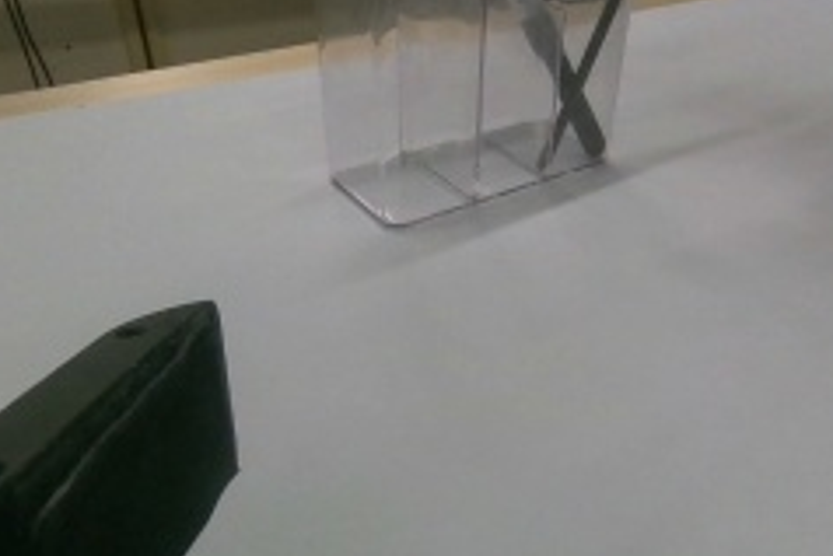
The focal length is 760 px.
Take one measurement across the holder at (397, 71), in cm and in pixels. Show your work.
Actual span ≈ 13.1 cm
Opposite edges: (324, 85), (621, 62)
Apparent span = √((621 − 324)² + (85 − 62)²) = 298 px
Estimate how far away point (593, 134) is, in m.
0.36
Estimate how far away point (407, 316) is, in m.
0.27
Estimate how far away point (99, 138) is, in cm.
36.4
